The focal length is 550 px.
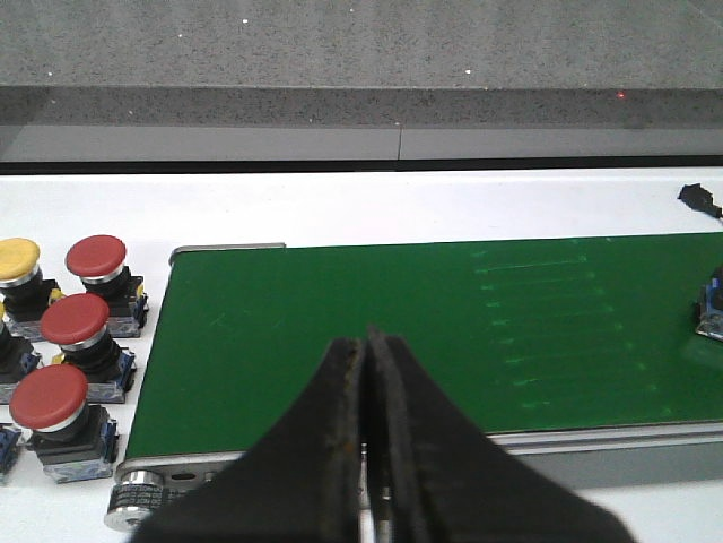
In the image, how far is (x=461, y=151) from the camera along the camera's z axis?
575 millimetres

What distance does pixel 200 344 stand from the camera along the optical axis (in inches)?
12.97

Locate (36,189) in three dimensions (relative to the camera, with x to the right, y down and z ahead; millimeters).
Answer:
(-315, -55, 540)

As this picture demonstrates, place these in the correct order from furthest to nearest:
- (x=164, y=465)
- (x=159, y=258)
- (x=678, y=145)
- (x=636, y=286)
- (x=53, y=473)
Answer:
(x=678, y=145), (x=159, y=258), (x=636, y=286), (x=53, y=473), (x=164, y=465)

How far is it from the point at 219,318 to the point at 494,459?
0.296 meters

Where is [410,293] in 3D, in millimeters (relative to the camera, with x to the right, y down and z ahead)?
(31, 31, 362)

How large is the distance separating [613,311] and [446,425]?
314 mm

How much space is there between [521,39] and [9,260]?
1.695 feet

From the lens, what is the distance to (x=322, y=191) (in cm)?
55.0

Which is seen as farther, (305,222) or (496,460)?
(305,222)

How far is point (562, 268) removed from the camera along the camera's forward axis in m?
0.380

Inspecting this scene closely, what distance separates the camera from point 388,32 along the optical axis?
603mm

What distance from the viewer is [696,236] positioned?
1.333ft

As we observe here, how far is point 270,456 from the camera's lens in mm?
68

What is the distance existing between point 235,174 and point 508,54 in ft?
0.996

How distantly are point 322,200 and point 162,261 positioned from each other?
15.8 centimetres

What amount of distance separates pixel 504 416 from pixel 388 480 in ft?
0.741

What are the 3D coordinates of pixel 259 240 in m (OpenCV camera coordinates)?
(-0.092, -0.005, 0.495)

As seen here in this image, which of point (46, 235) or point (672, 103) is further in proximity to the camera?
point (672, 103)

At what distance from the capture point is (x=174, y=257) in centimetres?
38.4

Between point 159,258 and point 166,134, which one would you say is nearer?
point 159,258

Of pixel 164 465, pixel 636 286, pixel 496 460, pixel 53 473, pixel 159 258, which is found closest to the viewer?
pixel 496 460

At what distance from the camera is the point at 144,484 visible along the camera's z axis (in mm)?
269
